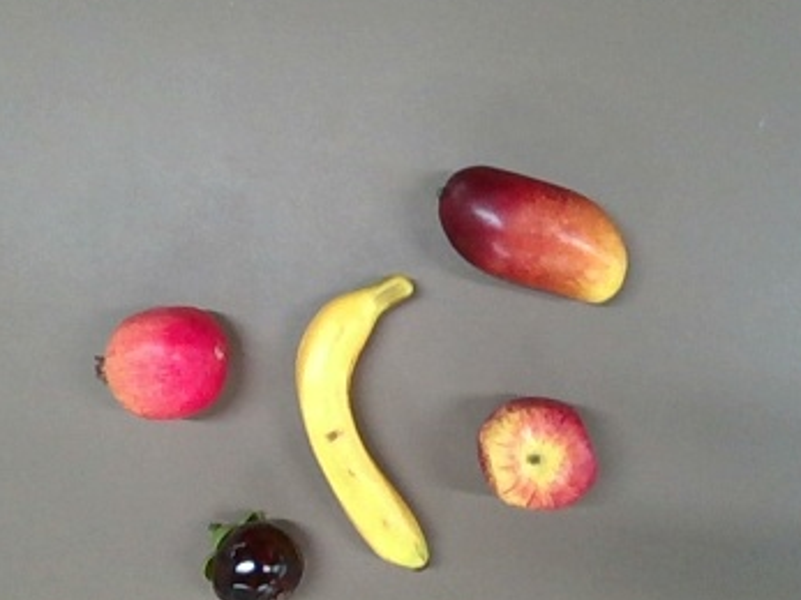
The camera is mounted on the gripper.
### Counting pixel rows from the top of the image, which of the dark fruit at x=255, y=566 or the apple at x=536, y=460 has the higher row index?
Options: the dark fruit | the apple
the dark fruit

### Turn the image upside down: which of the dark fruit at x=255, y=566 or the banana would now appear lower?
Options: the dark fruit | the banana
the banana

### Tallying items from right to left across the image, does the large red fruit at x=162, y=363 get tallied before the banana?
Options: yes | no
no

### Suppose the frame gets spun around a half turn. Would the banana then be to the right or left of the apple?
Options: left | right
right

### Scanning the photo from top to bottom, which of the large red fruit at x=162, y=363 or the apple would you reach first?
Options: the apple | the large red fruit
the large red fruit

### With left and right reversed by mistake, which of the dark fruit at x=255, y=566 or the apple would be picked as 'the one on the left'?
Options: the dark fruit | the apple
the apple

